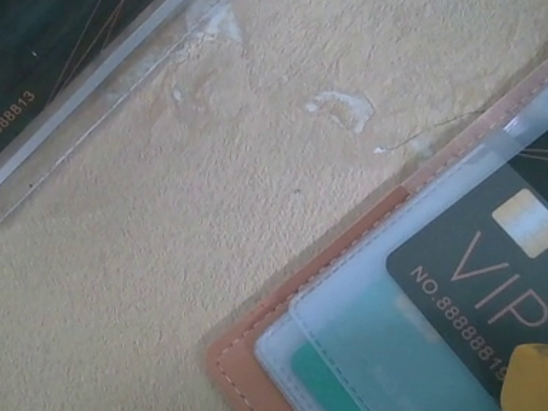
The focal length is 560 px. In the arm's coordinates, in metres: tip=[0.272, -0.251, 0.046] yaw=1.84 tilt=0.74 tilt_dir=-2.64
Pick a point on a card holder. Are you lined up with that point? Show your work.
Card holder: pixel (273, 407)
Spot straight below the gripper: (249, 363)
Error right in the picture ≈ 0.005 m
Error up in the picture ≈ -0.010 m
Picture right, in the arm's axes = (cos(yaw), sin(yaw)) = (cos(1.84), sin(1.84)) = (-0.266, 0.964)
Picture up, in the arm's axes = (-sin(yaw), cos(yaw)) = (-0.964, -0.266)
Move = error right × picture right + error up × picture up = 0.005 × (-0.266, 0.964) + (-0.010) × (-0.964, -0.266) = (0.008, 0.007) m
Target = tip + move = (0.272, -0.251) + (0.008, 0.007) = (0.280, -0.244) m
Distance to move = √(0.008² + 0.007²) = 0.011 m
Lined up (within 0.02 m)? 0.011 < 0.02, so yes
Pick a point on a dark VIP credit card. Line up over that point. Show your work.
Dark VIP credit card: pixel (530, 260)
Spot straight below the gripper: (249, 363)
Error right in the picture ≈ 0.055 m
Error up in the picture ≈ 0.020 m
Picture right, in the arm's axes = (cos(yaw), sin(yaw)) = (cos(1.84), sin(1.84)) = (-0.266, 0.964)
Picture up, in the arm's axes = (-sin(yaw), cos(yaw)) = (-0.964, -0.266)
Move = error right × picture right + error up × picture up = 0.055 × (-0.266, 0.964) + 0.020 × (-0.964, -0.266) = (-0.034, 0.048) m
Target = tip + move = (0.272, -0.251) + (-0.034, 0.048) = (0.238, -0.203) m
Distance to move = √((-0.034)² + 0.048²) = 0.059 m
Lined up before the move (within 0.02 m)? 0.059 ≥ 0.02, so no
